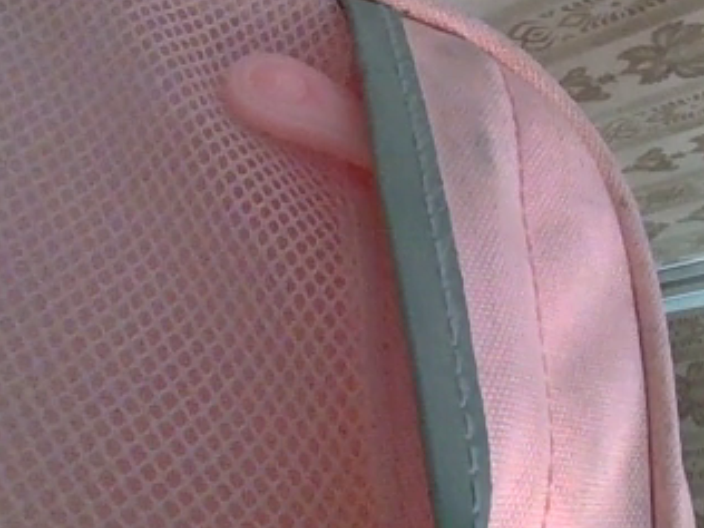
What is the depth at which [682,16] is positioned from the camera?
1.513 ft

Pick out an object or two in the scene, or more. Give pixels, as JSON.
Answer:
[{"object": "grey strip", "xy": [424, 324]}]

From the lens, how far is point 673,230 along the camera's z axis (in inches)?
30.87

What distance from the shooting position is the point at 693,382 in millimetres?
874

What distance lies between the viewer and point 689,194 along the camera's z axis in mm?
701
